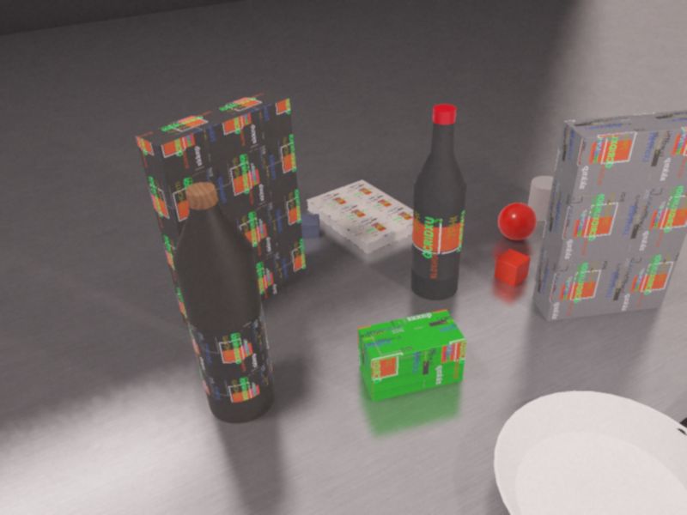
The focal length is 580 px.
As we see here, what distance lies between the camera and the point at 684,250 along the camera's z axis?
39.81 inches

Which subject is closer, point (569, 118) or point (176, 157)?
point (176, 157)

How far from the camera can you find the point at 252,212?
0.853m

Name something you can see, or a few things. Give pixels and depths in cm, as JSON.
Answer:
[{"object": "box", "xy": [240, 177], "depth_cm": 81.2}, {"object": "book", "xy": [364, 215], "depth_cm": 110.9}, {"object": "ball", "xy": [517, 221], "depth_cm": 101.6}]

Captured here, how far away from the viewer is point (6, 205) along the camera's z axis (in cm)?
125.0

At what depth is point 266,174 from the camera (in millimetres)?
845

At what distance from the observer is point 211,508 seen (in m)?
0.644

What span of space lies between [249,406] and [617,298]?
1.824ft

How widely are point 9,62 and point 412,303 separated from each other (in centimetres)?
202.8

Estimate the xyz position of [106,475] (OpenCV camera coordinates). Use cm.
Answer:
(-27.7, 25.6, 68.4)

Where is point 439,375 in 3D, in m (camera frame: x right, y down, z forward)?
(0.125, 0.155, 0.765)

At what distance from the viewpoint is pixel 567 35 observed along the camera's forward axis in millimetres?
2176

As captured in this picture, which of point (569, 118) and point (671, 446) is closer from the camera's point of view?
point (671, 446)

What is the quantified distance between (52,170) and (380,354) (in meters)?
1.042

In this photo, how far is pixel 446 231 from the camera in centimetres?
85.3

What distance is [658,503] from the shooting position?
623 millimetres

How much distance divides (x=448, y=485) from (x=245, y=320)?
294 mm
